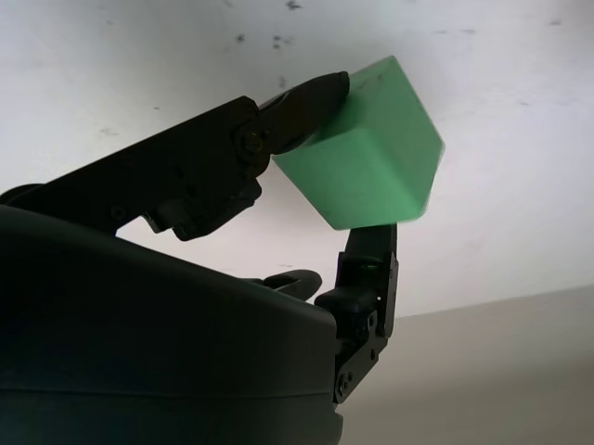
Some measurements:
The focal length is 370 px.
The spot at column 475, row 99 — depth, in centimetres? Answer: About 22.7 centimetres.
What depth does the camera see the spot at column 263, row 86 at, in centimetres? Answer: About 20.3 centimetres.
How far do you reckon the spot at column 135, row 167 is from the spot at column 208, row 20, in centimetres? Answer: It comes to 12.9 centimetres.
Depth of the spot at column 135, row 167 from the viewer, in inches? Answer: 2.9 inches.
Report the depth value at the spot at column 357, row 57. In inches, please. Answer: It's 7.7 inches away.
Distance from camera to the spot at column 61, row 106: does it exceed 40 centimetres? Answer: nope
